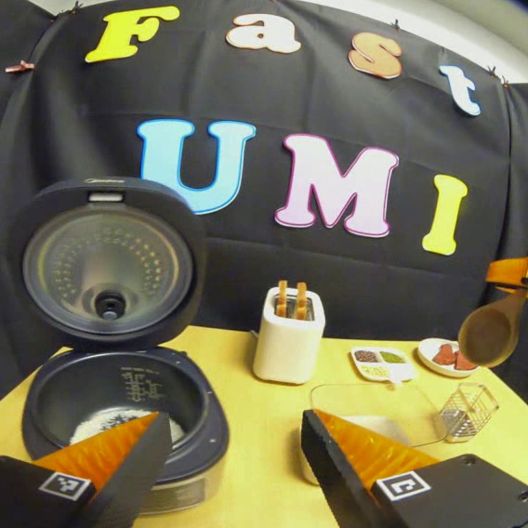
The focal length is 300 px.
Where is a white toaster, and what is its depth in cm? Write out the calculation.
Pixel: (288, 345)
Edge pixels: (259, 327), (321, 338)
Size in the image = sqrt((321 - 259)**2 + (338 - 327)**2) = 63 px
Physical size ~ 11.9 cm
Depth = focal length * physical size / size in the image = 300 * 11.9 / 63 = 56.7 cm
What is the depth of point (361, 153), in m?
0.75
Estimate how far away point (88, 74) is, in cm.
63.6
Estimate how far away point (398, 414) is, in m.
0.47
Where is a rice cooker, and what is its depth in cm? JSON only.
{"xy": [125, 405], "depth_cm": 40.0}
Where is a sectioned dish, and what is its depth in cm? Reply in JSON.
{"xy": [381, 363], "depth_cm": 64.7}
